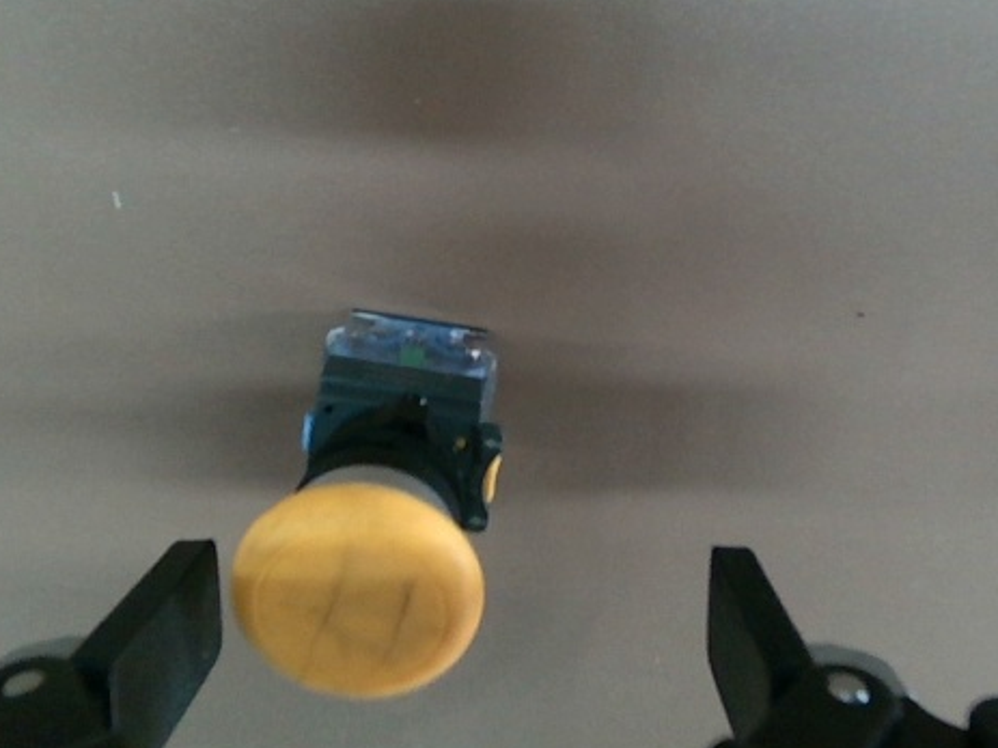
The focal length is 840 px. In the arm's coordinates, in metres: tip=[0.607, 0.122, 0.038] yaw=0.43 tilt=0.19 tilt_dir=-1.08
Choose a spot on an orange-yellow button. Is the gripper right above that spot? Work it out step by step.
Orange-yellow button: at (356, 591)
Spot straight below the gripper: (479, 456)
Gap right in the image: about -0.014 m
Gap up in the image: about 0.024 m (measured in the arm's xy plane; from this camera angle, the point appears below the landing spot)
Image right, in the arm's axes = (cos(yaw), sin(yaw)) = (cos(0.43), sin(0.43)) = (0.909, 0.417)
Image up, in the arm's axes = (-sin(yaw), cos(yaw)) = (-0.417, 0.909)
Move = gap right * image right + gap up * image up = -0.014 * (0.909, 0.417) + 0.024 * (-0.417, 0.909) = (-0.023, 0.016) m
New position = tip + move = (0.607, 0.122) + (-0.023, 0.016) = (0.584, 0.138) m
Distance to move = sqrt((-0.023)^2 + 0.016^2) = 0.028 m
Lined up (within 0.02 m)? 0.028 >= 0.02, so no
